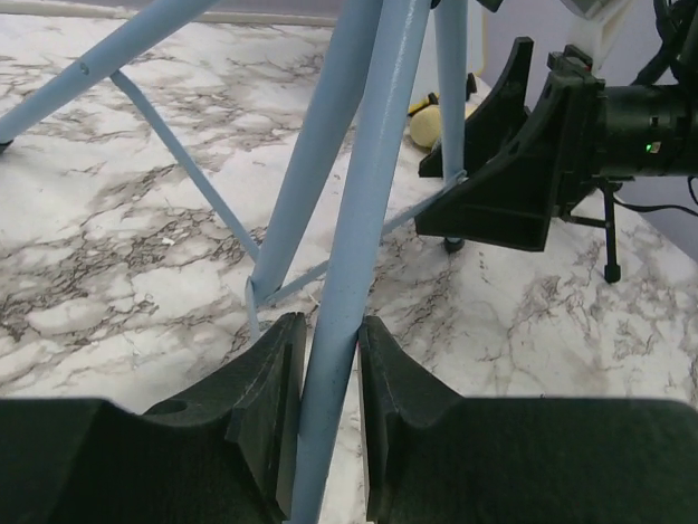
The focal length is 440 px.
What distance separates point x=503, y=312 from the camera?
From the viewpoint of this photo, point x=503, y=312 is 403 millimeters away.
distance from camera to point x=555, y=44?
The depth at point x=555, y=44 is 700 millimeters.
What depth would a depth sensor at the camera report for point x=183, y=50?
The camera is separated from point x=183, y=50 by 483 millimeters.
